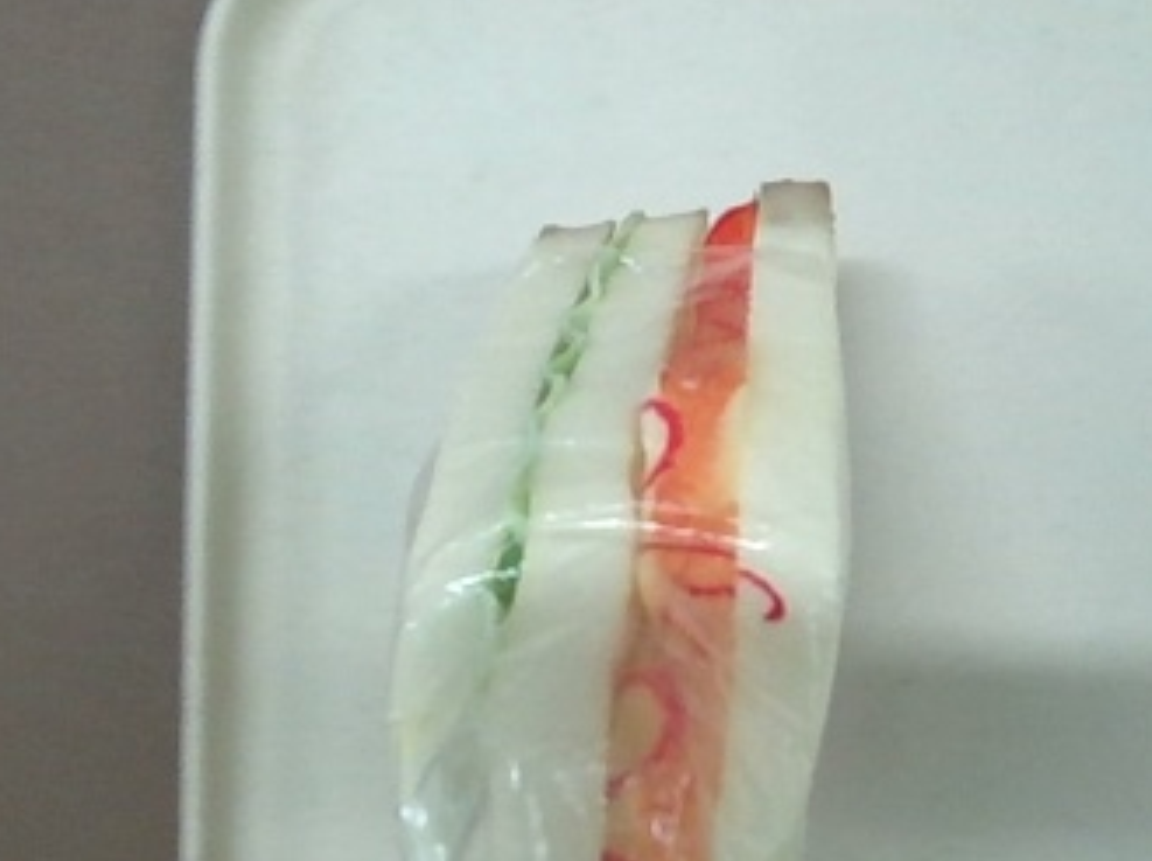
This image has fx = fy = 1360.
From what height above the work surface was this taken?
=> 25.0 centimetres
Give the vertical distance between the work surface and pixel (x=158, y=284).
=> 0.0 centimetres
